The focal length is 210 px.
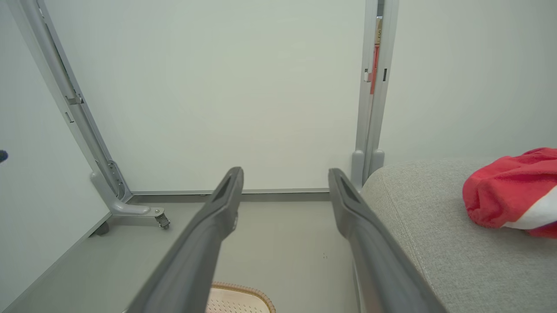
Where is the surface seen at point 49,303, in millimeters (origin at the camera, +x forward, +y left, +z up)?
(580, 683, -436)

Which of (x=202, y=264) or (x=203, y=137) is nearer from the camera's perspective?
(x=202, y=264)

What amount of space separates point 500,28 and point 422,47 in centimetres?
20.7

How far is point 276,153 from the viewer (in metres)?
0.77

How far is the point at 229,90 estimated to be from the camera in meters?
0.69

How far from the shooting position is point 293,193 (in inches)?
36.71

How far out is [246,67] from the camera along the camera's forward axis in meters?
0.65

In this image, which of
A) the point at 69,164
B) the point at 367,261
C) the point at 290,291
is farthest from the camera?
the point at 69,164

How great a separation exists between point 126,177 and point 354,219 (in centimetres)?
104.9

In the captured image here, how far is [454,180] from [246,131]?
1.910 ft

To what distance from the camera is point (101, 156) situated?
2.667ft

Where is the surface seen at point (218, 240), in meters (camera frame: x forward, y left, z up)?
(0.080, 0.023, -0.032)

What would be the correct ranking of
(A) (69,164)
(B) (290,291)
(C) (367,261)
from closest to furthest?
(C) (367,261) → (B) (290,291) → (A) (69,164)

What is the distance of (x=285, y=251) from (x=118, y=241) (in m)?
0.63

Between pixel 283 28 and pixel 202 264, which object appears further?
pixel 283 28

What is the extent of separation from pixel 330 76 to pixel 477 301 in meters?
0.59

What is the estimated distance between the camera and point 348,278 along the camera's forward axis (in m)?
0.58

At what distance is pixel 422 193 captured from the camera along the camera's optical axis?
34.9 cm

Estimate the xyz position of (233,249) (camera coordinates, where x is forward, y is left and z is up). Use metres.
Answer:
(0.703, 0.152, -0.307)

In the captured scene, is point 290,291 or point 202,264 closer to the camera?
point 202,264

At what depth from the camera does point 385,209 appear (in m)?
0.37

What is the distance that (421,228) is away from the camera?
0.30 meters

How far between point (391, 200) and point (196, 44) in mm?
661
